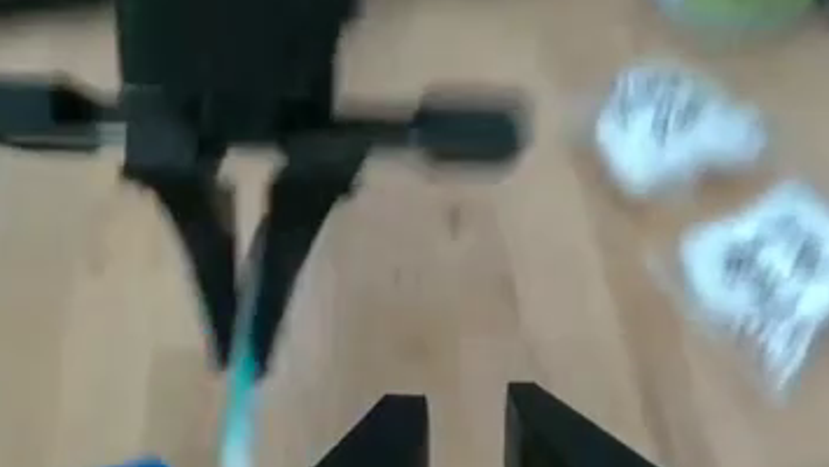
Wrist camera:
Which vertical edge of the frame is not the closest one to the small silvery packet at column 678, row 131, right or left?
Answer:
Left.
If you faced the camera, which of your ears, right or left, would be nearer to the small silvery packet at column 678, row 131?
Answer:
Left.
